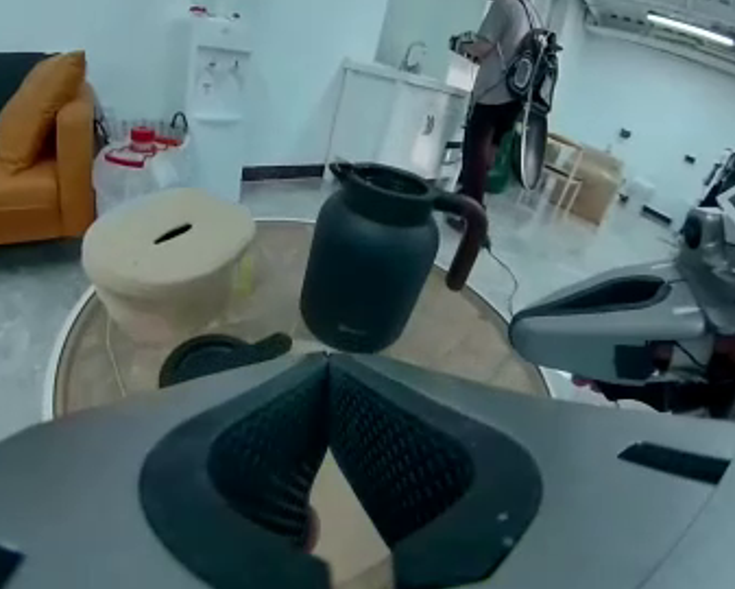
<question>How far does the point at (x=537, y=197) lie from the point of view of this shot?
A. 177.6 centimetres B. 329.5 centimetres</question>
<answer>B</answer>
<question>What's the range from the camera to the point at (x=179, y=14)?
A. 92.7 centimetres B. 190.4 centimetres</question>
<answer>A</answer>
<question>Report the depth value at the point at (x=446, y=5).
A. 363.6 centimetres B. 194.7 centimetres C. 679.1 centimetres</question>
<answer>B</answer>
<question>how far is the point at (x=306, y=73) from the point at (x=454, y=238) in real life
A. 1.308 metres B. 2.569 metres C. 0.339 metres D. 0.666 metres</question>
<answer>A</answer>
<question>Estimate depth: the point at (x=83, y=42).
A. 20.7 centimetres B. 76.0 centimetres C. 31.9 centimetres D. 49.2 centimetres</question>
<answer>B</answer>
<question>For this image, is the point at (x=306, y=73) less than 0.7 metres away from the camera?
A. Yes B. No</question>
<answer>B</answer>
